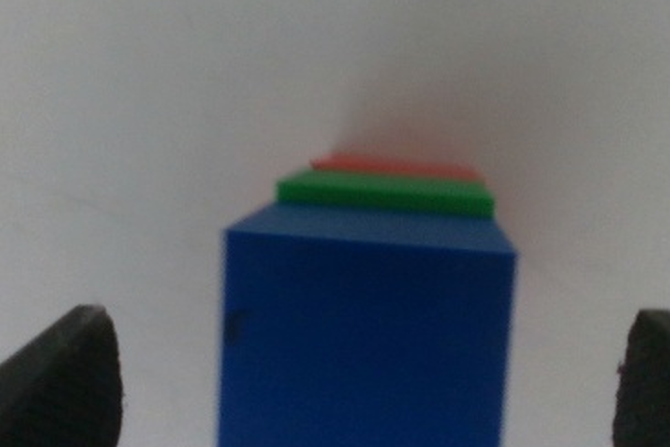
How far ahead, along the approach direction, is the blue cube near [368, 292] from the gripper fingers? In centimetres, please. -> Around 2.7 centimetres.
